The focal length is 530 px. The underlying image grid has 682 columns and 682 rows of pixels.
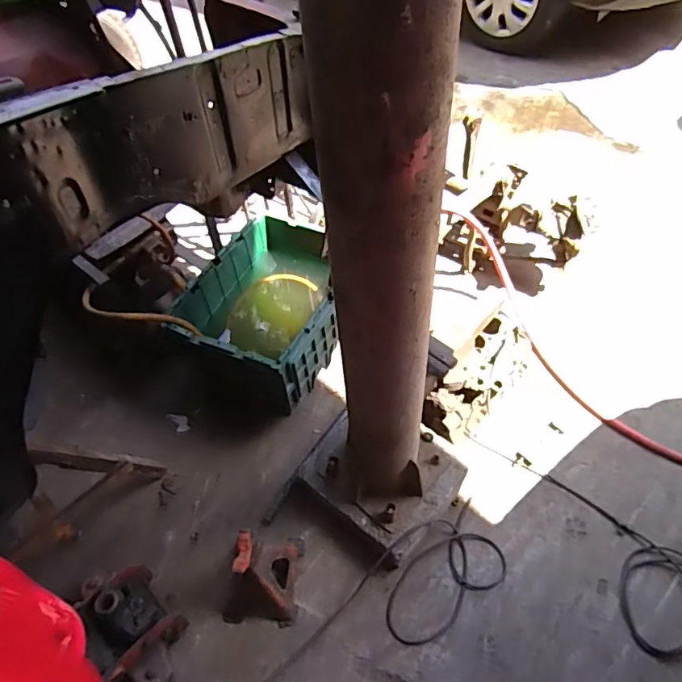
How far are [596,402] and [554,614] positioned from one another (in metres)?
0.832

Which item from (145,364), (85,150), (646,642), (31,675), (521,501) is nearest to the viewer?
(31,675)

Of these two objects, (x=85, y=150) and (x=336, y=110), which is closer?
(x=336, y=110)

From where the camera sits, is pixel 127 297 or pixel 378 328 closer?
pixel 378 328

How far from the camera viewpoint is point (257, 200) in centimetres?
229.0

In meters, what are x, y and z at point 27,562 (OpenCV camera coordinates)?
(-0.789, 0.557, 1.335)

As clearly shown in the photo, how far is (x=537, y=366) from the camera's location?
64.99 inches

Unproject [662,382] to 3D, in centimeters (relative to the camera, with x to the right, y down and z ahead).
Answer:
(111.4, 14.6, 183.1)

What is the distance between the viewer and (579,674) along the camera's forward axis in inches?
47.72

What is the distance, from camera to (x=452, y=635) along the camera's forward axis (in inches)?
50.04

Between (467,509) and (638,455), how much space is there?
531mm

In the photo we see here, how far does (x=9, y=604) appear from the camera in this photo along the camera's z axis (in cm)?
47.6

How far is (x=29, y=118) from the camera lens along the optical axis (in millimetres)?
682

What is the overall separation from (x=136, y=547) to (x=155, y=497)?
0.140 m

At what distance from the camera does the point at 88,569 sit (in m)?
1.423

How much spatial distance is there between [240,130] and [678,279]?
170.2 cm

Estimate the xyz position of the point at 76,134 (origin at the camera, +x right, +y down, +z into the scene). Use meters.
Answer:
(-0.377, -0.294, 0.754)

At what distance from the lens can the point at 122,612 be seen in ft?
3.941

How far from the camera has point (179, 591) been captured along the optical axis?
1.386m

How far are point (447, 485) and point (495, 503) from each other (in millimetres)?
166

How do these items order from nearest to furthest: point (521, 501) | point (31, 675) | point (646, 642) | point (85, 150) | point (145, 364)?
point (31, 675), point (85, 150), point (646, 642), point (521, 501), point (145, 364)

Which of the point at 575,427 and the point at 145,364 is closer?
the point at 575,427

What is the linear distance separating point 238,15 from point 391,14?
862 mm
